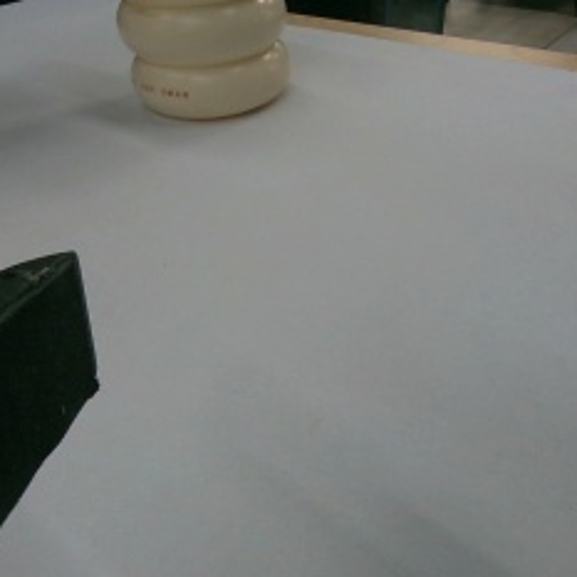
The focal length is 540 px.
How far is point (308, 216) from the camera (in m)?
0.25
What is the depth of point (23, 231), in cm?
25.0
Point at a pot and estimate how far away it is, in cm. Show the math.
Pixel: (204, 45)
Edges: (134, 52), (286, 52)
Span in the image = 286 - 134 = 152 px
Real span ≈ 9.1 cm
Depth = focal length · real span / span in the image = 540 · 9.1 / 152 = 32.3 cm
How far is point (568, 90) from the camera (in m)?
0.35
